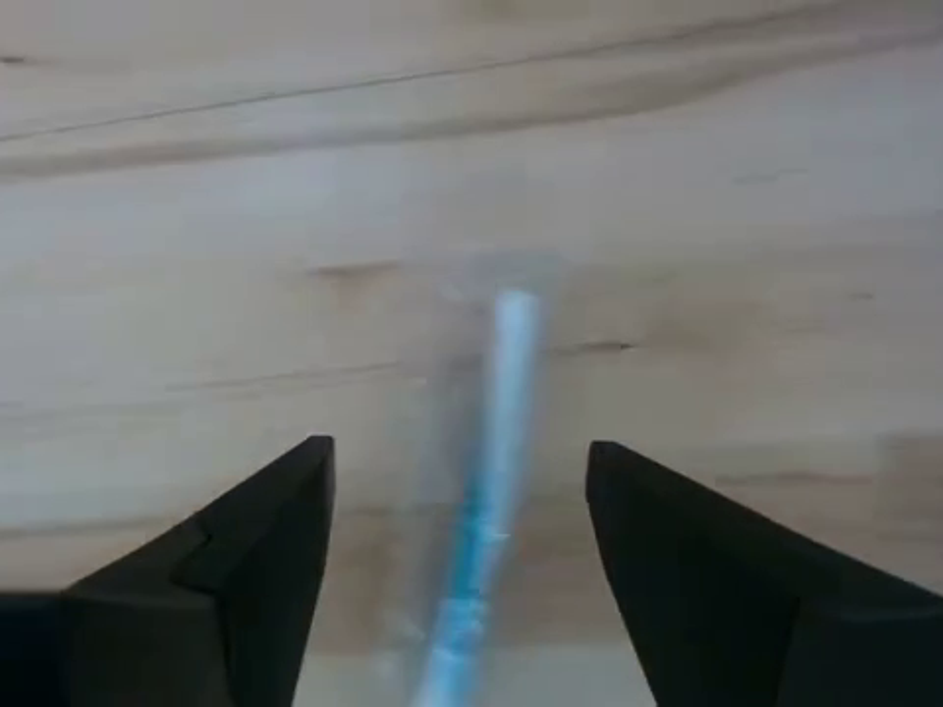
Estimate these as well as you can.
How much lateral travel brings the tool tip in line with the thin white-and-blue wrapped toothbrush near [484, 456]?
Answer: 7 millimetres right, approximately.
How far does the arm still need to advance before the fingertips are even with the thin white-and-blue wrapped toothbrush near [484, 456]?
Answer: Close to 25 millimetres.
